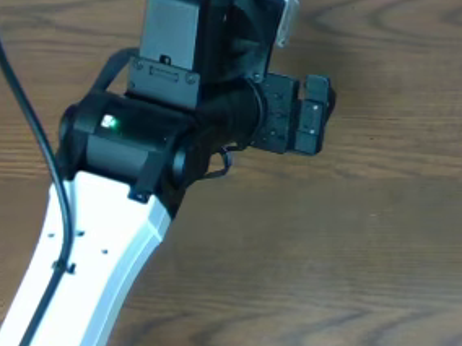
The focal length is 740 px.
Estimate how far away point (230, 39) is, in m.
0.517
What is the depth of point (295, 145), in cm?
63.0
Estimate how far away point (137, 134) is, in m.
0.454
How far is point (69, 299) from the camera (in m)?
0.423
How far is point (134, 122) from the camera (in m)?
0.457
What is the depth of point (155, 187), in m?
0.445
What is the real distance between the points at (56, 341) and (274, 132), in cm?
26.5
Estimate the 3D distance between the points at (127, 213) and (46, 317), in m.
0.074
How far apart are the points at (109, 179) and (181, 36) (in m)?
0.108
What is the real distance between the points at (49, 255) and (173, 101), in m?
0.134
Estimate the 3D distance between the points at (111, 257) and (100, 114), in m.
0.092
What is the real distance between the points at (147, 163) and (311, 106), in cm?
20.2
